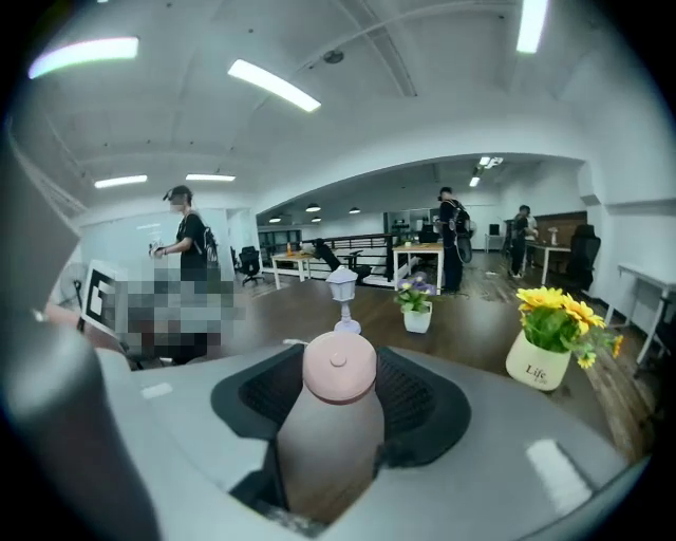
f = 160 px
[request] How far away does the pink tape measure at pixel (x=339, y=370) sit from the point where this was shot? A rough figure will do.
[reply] 8 centimeters, roughly.
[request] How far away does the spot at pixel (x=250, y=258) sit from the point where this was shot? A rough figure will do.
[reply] 372 centimeters, roughly.
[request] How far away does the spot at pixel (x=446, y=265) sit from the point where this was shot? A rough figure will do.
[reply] 215 centimeters, roughly.
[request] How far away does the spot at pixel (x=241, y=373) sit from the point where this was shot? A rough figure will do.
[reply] 5 centimeters, roughly.
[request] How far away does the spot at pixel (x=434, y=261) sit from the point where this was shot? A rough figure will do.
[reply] 352 centimeters, roughly.
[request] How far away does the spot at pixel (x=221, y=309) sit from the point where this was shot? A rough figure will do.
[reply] 16 centimeters, roughly.
